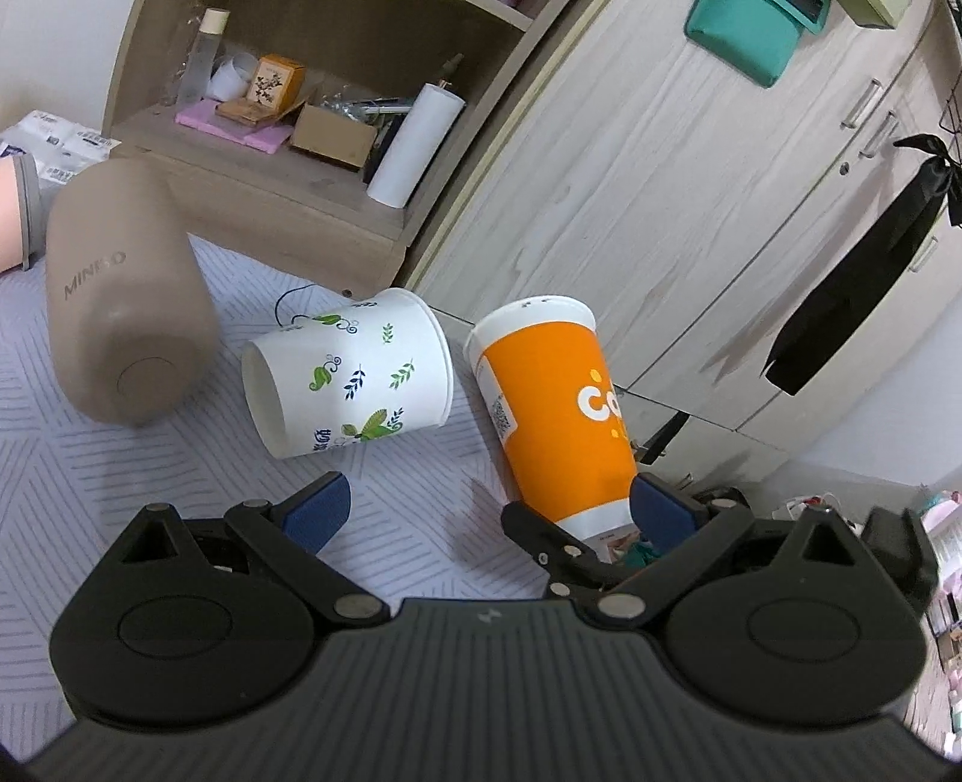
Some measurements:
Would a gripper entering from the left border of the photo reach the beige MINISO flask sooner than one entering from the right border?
Yes
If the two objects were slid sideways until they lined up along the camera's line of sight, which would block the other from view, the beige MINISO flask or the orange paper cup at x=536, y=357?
The beige MINISO flask
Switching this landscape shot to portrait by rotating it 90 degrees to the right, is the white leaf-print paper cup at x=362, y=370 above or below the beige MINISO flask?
Below
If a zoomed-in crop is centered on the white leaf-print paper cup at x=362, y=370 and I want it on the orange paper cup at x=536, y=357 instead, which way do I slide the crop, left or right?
Right
